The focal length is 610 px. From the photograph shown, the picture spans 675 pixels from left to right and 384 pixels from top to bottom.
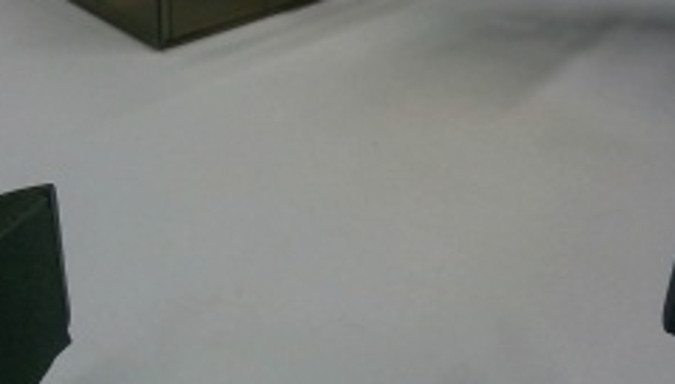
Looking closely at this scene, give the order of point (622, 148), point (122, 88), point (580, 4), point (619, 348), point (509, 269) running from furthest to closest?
point (580, 4), point (622, 148), point (122, 88), point (509, 269), point (619, 348)

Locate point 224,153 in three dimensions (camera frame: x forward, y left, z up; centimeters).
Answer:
(25.2, 4.7, 1.6)

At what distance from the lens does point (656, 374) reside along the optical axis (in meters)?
0.19

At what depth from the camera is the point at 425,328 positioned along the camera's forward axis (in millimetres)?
194

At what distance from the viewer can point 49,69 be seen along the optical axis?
0.29 metres

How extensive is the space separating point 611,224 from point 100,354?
19.7 centimetres

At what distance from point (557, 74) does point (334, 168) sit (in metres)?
0.17

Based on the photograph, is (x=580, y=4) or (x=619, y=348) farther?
(x=580, y=4)

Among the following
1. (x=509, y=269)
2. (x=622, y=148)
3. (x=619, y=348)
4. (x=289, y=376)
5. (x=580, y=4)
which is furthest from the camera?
(x=580, y=4)

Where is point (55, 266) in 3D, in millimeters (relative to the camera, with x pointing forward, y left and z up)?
(85, 40, -11)

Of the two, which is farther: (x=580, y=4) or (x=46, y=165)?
(x=580, y=4)

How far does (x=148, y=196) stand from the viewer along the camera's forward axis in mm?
224

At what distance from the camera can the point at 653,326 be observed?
21.0cm

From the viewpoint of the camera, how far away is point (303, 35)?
35.6cm

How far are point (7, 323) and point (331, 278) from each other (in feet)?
0.45

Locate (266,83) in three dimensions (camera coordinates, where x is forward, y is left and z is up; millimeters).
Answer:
(305, 36, 55)

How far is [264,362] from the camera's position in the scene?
0.574 ft

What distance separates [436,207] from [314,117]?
7.6 cm

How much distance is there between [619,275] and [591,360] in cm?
4.7

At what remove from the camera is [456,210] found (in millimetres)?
244

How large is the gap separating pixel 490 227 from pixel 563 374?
0.217 ft

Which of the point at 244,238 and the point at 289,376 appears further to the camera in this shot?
the point at 244,238

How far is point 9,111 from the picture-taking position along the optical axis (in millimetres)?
255
